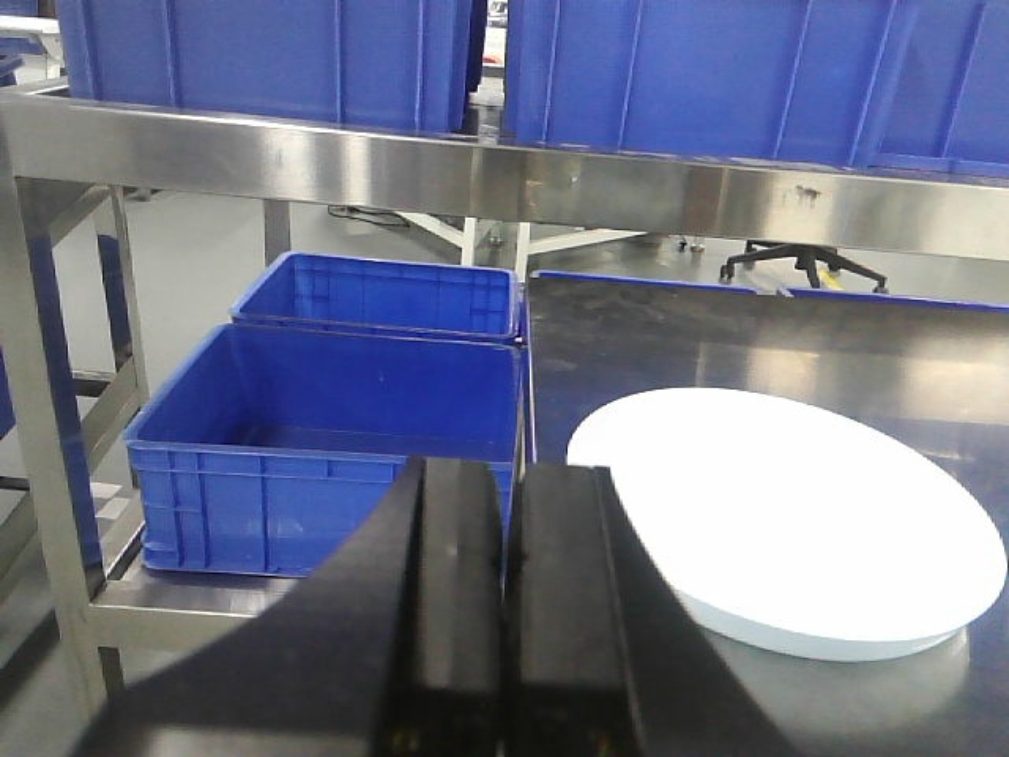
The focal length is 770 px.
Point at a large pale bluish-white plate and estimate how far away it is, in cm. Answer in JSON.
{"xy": [807, 536], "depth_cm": 32.4}
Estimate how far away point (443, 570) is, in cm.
9.1
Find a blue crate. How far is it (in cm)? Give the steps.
Location: (779, 79)
Edges: (506, 82), (896, 82)
Apparent size = 896 - 506 = 390 px
Physical size: about 31.4 cm
Depth = focal length * physical size / apparent size = 770 * 31.4 / 390 = 62.0 cm
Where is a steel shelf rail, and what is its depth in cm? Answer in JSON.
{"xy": [65, 145], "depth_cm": 58.1}
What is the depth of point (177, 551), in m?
0.889
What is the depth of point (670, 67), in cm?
62.3
